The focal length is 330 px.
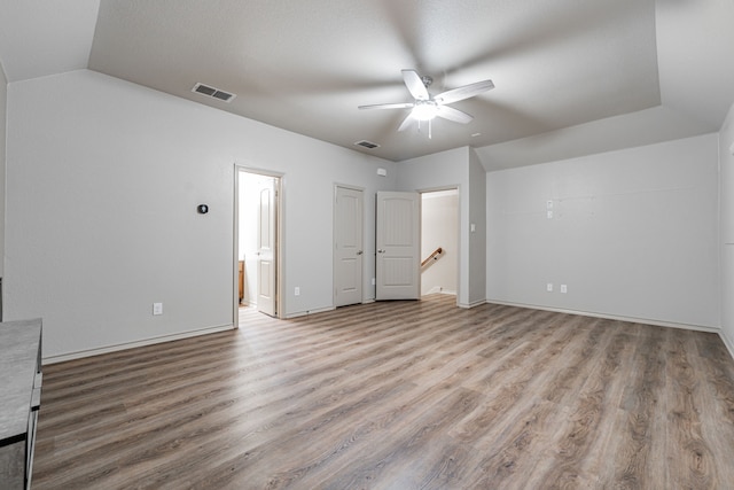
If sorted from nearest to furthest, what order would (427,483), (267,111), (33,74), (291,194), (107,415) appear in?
1. (427,483)
2. (107,415)
3. (33,74)
4. (267,111)
5. (291,194)

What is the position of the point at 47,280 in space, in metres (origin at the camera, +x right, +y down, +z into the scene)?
(-2.79, 0.31, 2.86)

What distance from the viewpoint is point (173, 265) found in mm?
3582

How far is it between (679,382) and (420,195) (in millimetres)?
4381

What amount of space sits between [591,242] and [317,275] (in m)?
4.13

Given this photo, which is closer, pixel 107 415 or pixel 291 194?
pixel 107 415

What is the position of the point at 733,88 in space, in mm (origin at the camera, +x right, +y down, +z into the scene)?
(3222, -1371, 2875)

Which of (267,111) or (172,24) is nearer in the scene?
(172,24)

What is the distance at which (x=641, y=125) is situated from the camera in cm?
410

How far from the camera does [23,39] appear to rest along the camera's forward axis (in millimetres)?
2275

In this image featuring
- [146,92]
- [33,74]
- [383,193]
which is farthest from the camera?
[383,193]

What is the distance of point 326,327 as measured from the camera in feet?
13.7

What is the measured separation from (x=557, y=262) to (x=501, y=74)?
3.33 meters

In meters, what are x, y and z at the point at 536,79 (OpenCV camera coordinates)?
(1.62, -1.58, 3.13)

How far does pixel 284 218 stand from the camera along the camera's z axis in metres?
4.65

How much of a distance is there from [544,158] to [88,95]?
582 centimetres

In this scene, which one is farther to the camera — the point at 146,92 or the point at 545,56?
the point at 146,92

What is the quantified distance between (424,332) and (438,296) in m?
2.82

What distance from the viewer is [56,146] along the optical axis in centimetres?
291

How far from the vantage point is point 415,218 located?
611cm

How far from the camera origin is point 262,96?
3.56 meters

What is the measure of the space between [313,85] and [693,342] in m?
4.90

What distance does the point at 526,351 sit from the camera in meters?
3.28
